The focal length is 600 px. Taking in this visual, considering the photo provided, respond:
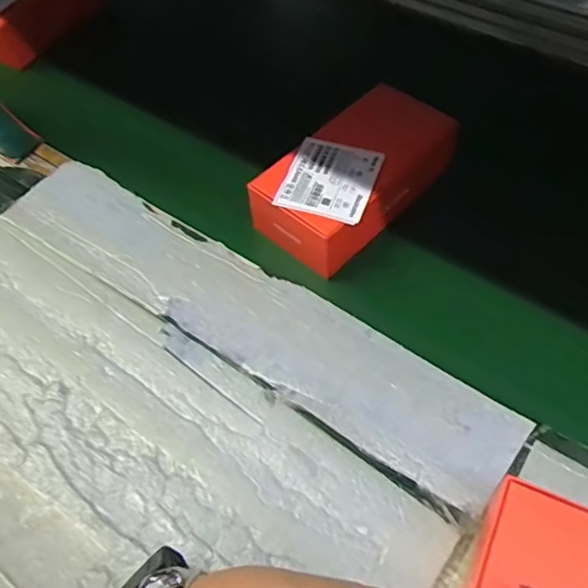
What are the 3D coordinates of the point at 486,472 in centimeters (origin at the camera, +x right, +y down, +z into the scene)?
(12.9, 11.9, 40.3)

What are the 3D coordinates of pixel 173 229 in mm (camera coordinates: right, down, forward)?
(-107, -57, 534)

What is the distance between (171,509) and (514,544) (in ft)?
0.72

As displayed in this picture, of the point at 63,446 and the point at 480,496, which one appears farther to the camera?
the point at 63,446

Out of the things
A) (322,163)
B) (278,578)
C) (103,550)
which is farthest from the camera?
(322,163)

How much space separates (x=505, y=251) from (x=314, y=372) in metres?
0.50

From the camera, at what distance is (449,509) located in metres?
0.39

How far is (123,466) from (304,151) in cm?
29.3

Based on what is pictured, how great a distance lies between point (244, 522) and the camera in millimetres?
399

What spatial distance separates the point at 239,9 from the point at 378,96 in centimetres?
41.2

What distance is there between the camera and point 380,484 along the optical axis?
1.320ft

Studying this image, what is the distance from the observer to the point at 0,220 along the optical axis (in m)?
0.55

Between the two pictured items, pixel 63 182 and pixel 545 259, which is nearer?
pixel 63 182

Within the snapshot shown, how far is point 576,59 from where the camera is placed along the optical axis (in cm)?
68.9

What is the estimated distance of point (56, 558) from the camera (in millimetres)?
393

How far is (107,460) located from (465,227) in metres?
0.58

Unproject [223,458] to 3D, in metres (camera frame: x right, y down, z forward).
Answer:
(-0.050, 0.116, 0.426)

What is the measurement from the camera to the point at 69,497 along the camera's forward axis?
413 mm

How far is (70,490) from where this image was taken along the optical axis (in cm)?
41.6

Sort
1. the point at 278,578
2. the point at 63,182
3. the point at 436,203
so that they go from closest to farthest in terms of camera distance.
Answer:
the point at 278,578 < the point at 63,182 < the point at 436,203

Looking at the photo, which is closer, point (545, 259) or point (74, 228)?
point (74, 228)

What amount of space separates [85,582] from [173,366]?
6.17 inches

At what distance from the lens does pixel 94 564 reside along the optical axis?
1.278 ft
